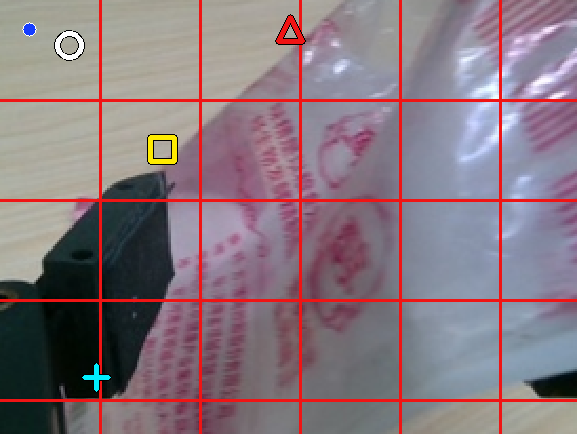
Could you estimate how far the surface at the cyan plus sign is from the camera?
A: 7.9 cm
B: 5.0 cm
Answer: A: 7.9 cm
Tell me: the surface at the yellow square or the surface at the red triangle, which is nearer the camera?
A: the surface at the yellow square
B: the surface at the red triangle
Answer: A: the surface at the yellow square
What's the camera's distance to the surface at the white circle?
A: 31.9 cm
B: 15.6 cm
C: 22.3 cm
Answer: A: 31.9 cm
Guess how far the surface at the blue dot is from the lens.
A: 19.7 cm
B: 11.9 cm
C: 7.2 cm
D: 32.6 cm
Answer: D: 32.6 cm
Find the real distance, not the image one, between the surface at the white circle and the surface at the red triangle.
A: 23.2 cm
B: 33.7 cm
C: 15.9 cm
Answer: C: 15.9 cm
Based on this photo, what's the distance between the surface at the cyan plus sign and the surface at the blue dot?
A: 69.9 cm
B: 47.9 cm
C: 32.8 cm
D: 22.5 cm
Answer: C: 32.8 cm
